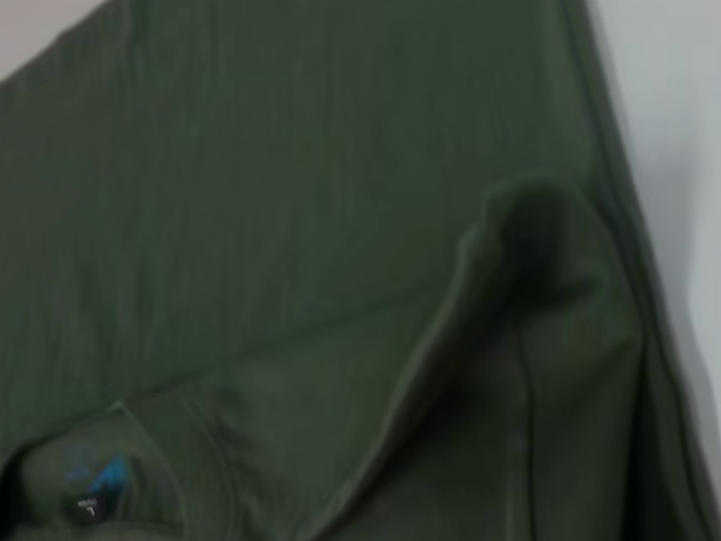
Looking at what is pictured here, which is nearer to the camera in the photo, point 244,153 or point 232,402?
point 232,402

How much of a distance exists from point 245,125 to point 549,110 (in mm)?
160

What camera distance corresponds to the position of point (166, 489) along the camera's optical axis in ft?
1.198

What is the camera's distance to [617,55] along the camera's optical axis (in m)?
0.291

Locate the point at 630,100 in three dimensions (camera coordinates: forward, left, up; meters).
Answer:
(0.282, -0.086, 0.054)

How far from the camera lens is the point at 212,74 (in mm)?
438

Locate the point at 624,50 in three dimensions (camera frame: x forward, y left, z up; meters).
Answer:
(0.289, -0.086, 0.072)

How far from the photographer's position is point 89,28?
1.758 ft

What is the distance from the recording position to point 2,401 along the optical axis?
18.45 inches

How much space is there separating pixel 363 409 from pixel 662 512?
11.2 cm

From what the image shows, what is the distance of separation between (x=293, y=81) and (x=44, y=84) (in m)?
0.225

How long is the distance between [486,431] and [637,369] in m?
0.052

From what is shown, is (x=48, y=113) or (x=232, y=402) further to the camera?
(x=48, y=113)

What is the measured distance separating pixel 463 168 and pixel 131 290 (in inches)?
7.42

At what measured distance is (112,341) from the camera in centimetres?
42.2

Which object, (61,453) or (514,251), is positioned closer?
(514,251)

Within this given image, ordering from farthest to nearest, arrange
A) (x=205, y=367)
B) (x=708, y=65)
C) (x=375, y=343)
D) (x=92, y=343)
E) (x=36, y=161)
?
(x=36, y=161)
(x=92, y=343)
(x=205, y=367)
(x=375, y=343)
(x=708, y=65)

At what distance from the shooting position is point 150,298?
1.359ft

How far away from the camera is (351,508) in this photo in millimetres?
300

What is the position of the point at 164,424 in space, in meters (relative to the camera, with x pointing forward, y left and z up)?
(0.379, 0.084, -0.066)

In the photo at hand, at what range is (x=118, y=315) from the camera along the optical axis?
16.76 inches

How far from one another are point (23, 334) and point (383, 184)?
24.1 cm

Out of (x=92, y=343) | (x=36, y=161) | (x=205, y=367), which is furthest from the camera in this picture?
(x=36, y=161)
